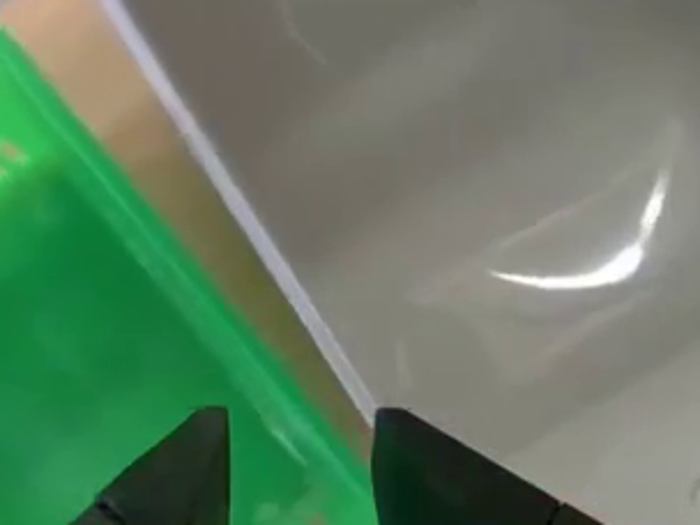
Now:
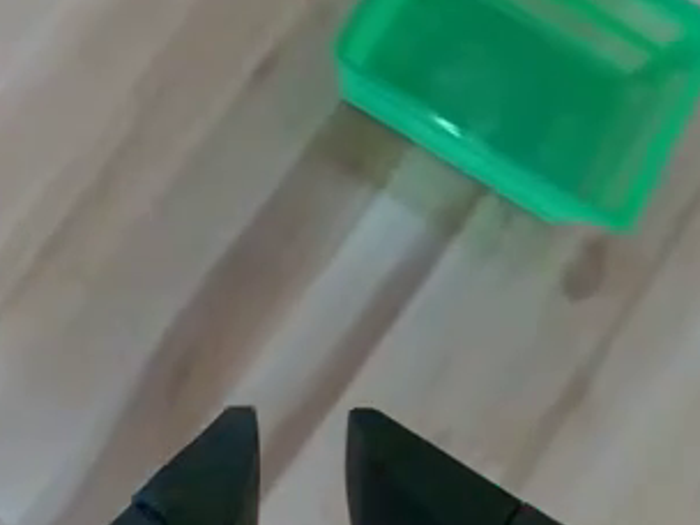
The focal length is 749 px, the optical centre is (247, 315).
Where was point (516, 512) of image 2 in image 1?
on the gripper
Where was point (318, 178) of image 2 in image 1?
out of view
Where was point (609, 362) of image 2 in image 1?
out of view
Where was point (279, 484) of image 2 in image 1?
out of view
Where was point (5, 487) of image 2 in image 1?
out of view
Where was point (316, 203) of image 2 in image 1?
out of view
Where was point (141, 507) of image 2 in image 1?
on the gripper
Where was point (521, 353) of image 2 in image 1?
out of view
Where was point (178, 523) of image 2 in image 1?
on the gripper
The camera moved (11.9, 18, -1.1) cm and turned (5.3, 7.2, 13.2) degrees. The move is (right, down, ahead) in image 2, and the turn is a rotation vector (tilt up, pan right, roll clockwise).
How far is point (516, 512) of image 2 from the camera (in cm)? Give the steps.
Same point in image 1: it moves with the camera, so can't triangulate
Depth: about 7.4 cm
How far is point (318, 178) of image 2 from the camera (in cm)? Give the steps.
Same point in image 1: out of view, so can't triangulate
Depth: about 37.5 cm
